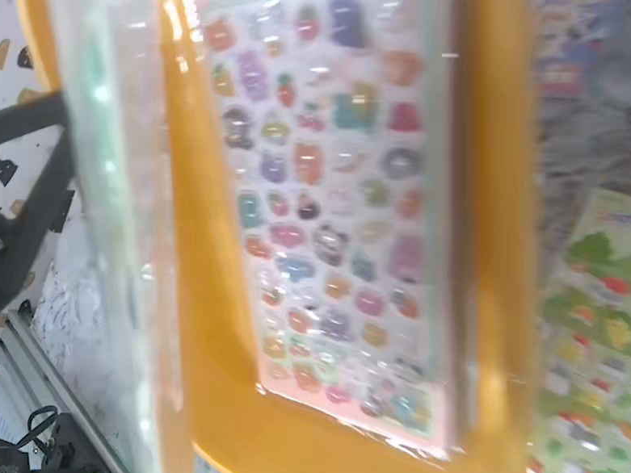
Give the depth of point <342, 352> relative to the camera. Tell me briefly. The depth of point <342, 352> is 0.24 m.
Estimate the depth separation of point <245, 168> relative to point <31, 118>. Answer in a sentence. Along the viewing axis, point <245, 168> lies beyond point <31, 118> by 0.04 m.
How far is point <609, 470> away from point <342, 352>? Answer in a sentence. The actual distance between point <609, 470> and point <342, 352> is close to 0.12 m.
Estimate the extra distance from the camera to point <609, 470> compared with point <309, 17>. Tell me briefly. The range offset of point <609, 470> beyond point <309, 17> is 0.08 m.
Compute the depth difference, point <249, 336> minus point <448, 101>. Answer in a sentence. Along the optical axis, point <249, 336> is offset behind point <448, 101> by 0.09 m.
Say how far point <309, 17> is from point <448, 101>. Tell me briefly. The estimated distance from point <448, 101> to point <309, 17> is 0.05 m.
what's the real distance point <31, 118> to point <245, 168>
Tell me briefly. The distance from point <31, 118> to point <245, 168> is 0.09 m.
